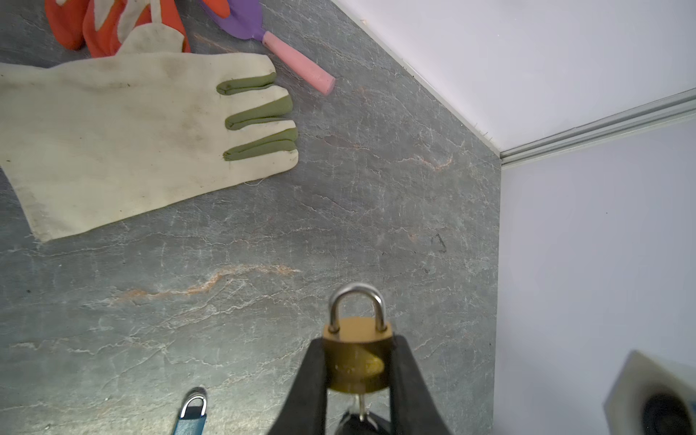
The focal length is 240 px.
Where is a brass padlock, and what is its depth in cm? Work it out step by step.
Position in the image: (356, 337)
Opposite edges: (323, 335), (391, 340)
Size in pixels = √((391 - 323)² + (340 - 335)²) = 68 px
Real size ≈ 2.4 cm
Distance = focal length × real size / size in pixels = 240 × 2.4 / 68 = 8.5 cm
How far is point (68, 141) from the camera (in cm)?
20.7
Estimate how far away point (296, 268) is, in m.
0.313
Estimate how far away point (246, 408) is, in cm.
26.4
